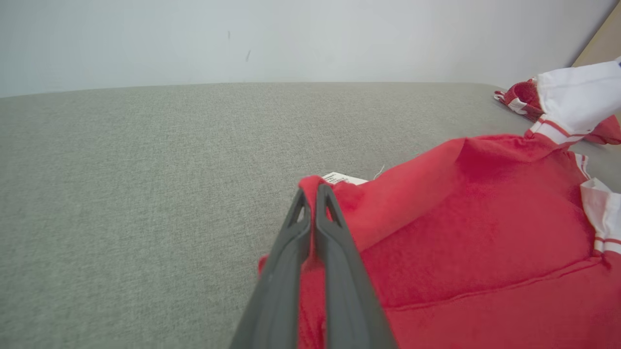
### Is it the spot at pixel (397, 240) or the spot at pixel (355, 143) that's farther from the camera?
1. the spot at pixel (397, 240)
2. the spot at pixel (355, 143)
2.

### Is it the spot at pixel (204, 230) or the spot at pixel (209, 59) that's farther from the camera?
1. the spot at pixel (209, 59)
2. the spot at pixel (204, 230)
1.

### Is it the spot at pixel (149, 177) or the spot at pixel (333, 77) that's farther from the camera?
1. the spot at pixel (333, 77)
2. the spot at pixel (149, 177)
1.

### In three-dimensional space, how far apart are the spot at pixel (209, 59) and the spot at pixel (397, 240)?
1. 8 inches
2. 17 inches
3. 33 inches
2.

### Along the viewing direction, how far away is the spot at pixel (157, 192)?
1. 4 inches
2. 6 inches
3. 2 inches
2.

